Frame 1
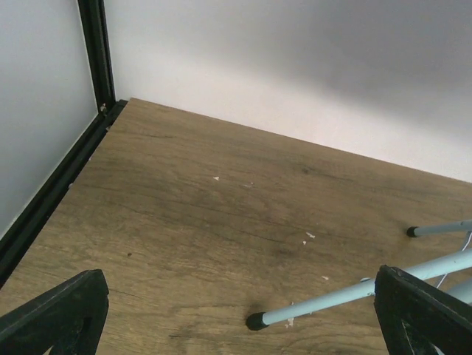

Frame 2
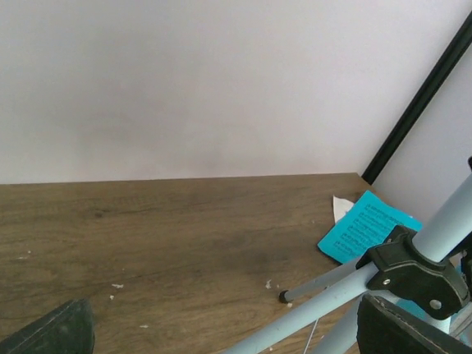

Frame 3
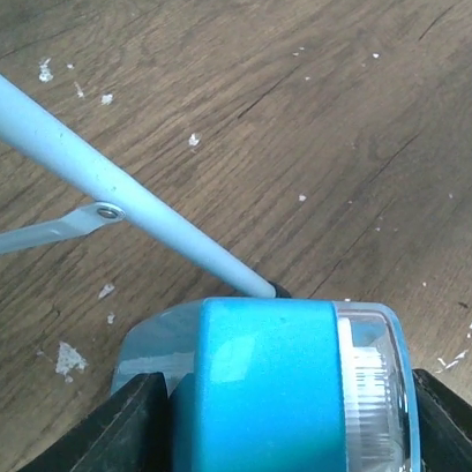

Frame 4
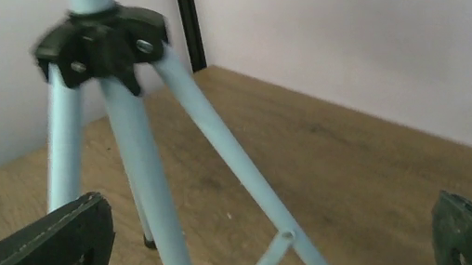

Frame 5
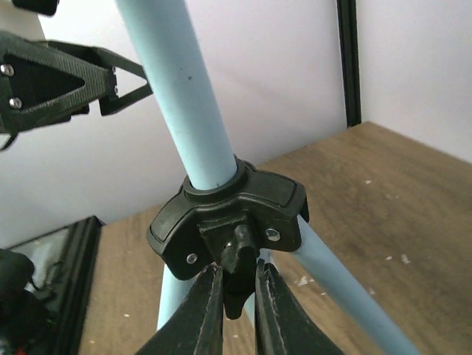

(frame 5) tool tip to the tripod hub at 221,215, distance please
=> 0.9 inches
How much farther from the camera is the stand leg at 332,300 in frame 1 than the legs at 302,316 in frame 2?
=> 3.2 inches
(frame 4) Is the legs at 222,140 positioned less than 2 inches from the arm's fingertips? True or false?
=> false
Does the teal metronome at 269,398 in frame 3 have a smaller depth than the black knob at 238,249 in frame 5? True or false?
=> true
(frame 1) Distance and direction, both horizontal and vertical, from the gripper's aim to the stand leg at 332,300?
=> right: 3.7 inches, down: 6.4 inches
